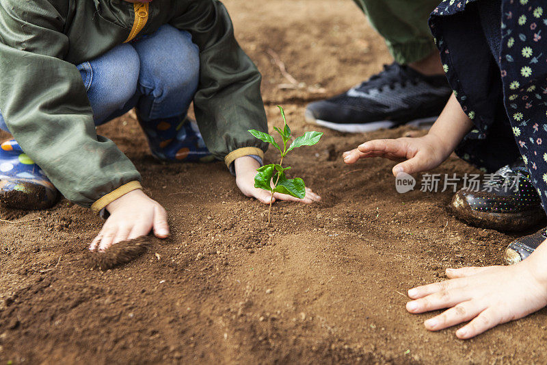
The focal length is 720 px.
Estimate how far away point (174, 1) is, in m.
1.04
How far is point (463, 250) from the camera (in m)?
0.93
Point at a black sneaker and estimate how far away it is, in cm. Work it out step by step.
Pixel: (384, 102)
Edges: (306, 118), (450, 88)
Apparent size = √((450 - 306)² + (118 - 88)²) = 147 px
Actual size ≈ 26.7 cm
Distance from the camera = focal length · actual size / apparent size = 720 · 26.7 / 147 = 130.8 cm
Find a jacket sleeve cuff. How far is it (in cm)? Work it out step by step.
Pixel: (115, 195)
Edges: (91, 209), (139, 182)
Apparent size = √((139 - 91)² + (209 - 182)²) = 55 px
Actual size ≈ 6.8 cm
Distance from the camera = focal length · actual size / apparent size = 720 · 6.8 / 55 = 89.0 cm
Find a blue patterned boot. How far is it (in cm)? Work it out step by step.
Pixel: (176, 140)
Edges: (139, 122), (213, 157)
Apparent size = √((213 - 139)² + (157 - 122)²) = 82 px
Actual size ≈ 13.3 cm
Distance from the camera = focal length · actual size / apparent size = 720 · 13.3 / 82 = 116.8 cm
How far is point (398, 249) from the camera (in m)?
0.93
